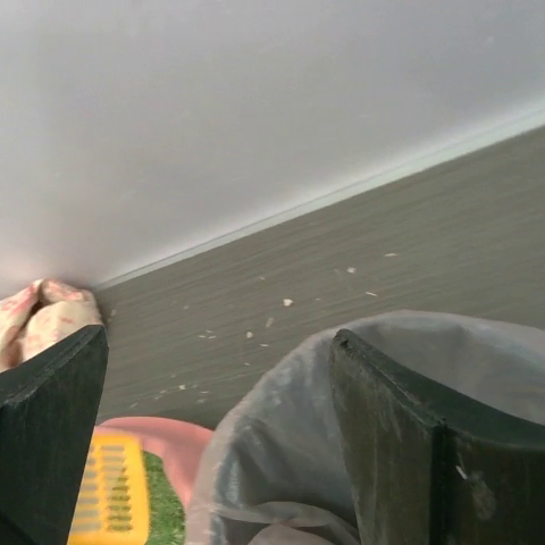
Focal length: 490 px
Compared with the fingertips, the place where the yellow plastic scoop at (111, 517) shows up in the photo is lower.
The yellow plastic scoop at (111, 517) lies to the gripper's left.
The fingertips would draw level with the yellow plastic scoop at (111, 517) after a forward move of 2.1cm.
